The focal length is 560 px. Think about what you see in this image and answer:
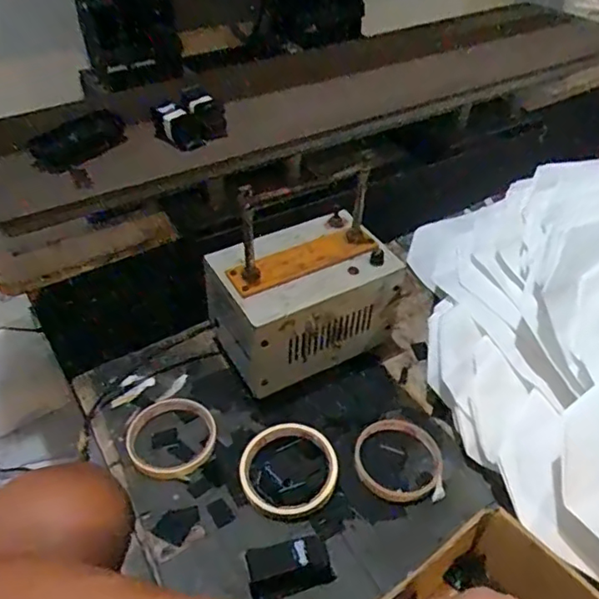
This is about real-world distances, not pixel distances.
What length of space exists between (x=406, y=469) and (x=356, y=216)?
251 millimetres

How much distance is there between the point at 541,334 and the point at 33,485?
460 mm

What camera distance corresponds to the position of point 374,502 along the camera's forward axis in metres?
0.51

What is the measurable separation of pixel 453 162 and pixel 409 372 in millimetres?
388

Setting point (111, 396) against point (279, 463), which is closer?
point (279, 463)

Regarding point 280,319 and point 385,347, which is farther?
point 385,347

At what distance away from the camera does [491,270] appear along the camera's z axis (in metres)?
0.61

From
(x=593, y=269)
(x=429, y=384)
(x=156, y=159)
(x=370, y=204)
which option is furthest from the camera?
(x=370, y=204)

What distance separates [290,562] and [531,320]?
12.50 inches

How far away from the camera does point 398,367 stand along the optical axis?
0.63 meters

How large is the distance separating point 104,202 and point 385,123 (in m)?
0.37

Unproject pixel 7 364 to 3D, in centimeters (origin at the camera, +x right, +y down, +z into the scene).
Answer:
(-59.4, 13.3, 113.9)

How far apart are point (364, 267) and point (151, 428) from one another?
0.877 feet

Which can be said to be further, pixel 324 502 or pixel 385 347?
pixel 385 347

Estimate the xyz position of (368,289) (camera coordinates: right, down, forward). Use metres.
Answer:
(0.069, -0.010, 0.558)

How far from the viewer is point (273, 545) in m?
0.46

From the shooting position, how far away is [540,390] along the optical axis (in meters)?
0.53

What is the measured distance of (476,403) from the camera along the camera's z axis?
541mm

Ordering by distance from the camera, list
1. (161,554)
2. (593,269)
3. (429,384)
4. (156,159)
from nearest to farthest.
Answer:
(161,554), (593,269), (429,384), (156,159)

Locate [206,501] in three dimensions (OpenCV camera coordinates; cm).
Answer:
(-8.4, 18.3, 50.6)

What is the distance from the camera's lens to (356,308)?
56.6cm

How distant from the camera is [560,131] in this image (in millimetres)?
1197

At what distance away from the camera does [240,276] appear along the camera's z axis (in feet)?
1.76
